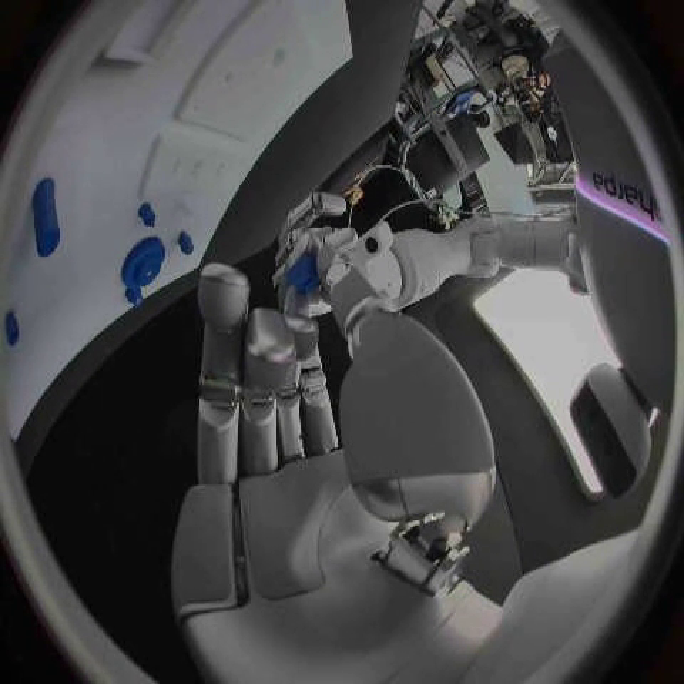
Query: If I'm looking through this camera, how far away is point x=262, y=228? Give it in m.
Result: From where the picture was taken, point x=262, y=228 is about 0.488 m away.
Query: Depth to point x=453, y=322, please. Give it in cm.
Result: From where the picture was taken, point x=453, y=322 is about 200.9 cm away.
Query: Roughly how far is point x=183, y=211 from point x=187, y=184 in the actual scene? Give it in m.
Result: Taking depth into account, point x=183, y=211 and point x=187, y=184 are 0.043 m apart.
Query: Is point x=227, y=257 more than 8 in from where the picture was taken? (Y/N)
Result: Y
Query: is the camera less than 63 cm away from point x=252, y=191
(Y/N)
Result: Y
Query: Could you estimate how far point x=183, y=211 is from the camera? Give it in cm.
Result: From the viewpoint of this photo, point x=183, y=211 is 16.8 cm away.
